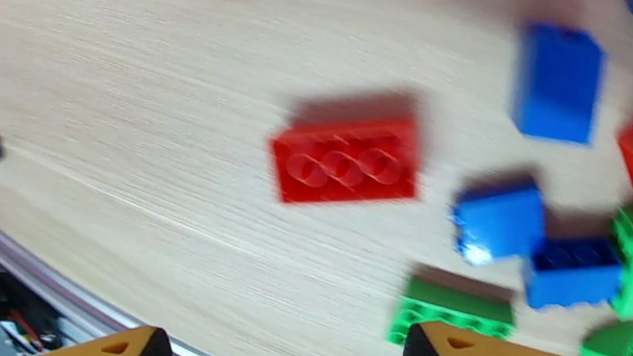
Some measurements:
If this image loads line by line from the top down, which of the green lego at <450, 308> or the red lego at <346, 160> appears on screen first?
the red lego

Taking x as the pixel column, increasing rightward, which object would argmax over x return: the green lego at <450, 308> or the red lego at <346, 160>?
the green lego

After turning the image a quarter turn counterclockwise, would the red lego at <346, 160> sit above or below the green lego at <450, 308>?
below

